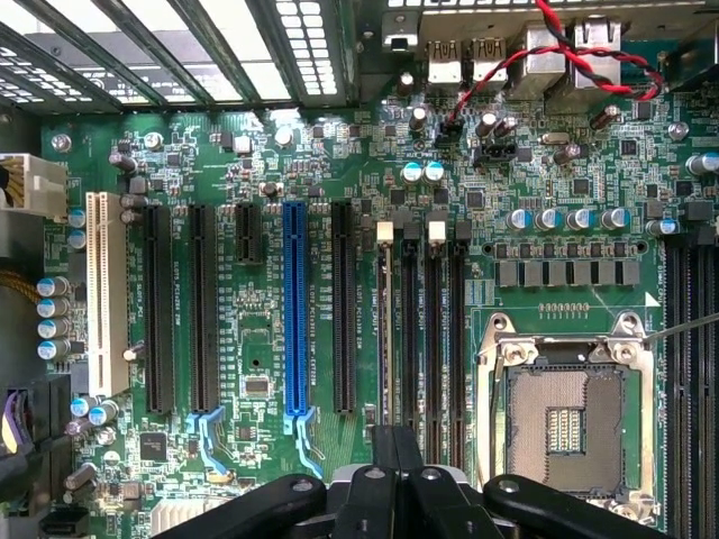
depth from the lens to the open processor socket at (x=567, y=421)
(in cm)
Roughly 19 cm.
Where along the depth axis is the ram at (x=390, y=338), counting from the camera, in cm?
Roughly 19 cm.
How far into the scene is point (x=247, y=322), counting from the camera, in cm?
Roughly 20 cm.
